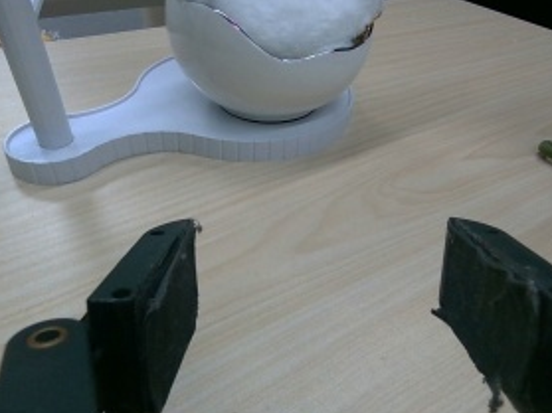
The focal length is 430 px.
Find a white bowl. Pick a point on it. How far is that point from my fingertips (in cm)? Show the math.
Where the fingertips would meet: at (323, 246), depth ~ 11.4 cm
White bowl: at (270, 89), depth ~ 25.4 cm
Ahead = object depth - fingertip depth = 25.4 - 11.4 = 14.0 cm
Right of the fingertips ~ -1.9 cm
Down from the fingertips ~ -8.3 cm
Distance = sqrt(ahead**2 + right**2 + down**2) = sqrt(14.0**2 + (-1.9)**2 + (-8.3)**2) = 16.4 cm
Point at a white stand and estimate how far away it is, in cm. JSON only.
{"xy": [163, 119], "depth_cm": 29.0}
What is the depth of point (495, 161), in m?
0.31
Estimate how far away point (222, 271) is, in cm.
21.2
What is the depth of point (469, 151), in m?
0.32
